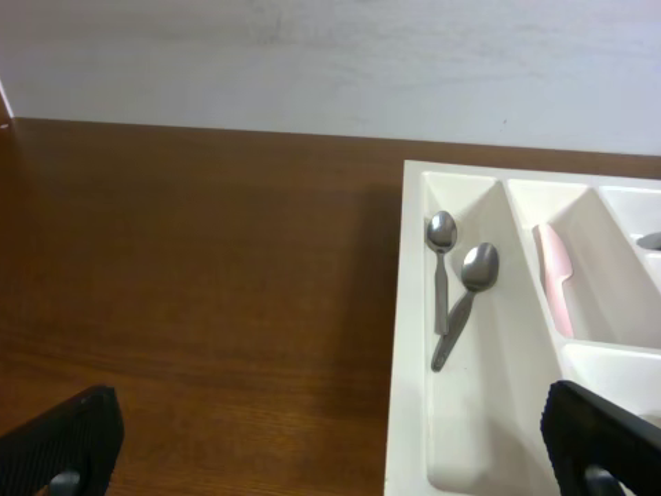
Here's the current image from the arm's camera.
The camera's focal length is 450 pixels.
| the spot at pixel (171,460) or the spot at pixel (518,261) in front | the spot at pixel (171,460) |
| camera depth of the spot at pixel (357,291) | 36.3 cm |
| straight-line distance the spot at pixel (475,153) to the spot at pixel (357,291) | 31.5 cm |
